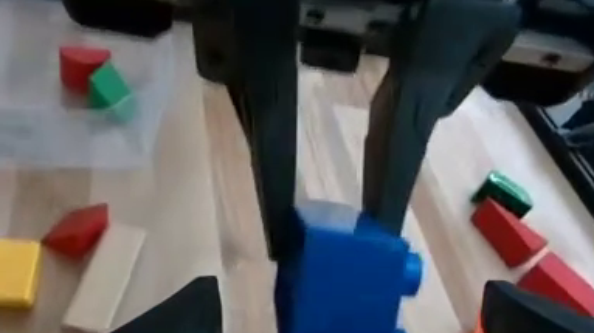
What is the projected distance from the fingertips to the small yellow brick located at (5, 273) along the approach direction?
15.0 cm
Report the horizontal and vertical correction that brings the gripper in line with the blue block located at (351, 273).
Left by 0.3 cm, then up by 0.9 cm
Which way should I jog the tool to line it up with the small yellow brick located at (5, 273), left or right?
Left
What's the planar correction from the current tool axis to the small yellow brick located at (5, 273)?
Left by 17.9 cm, then down by 7.3 cm
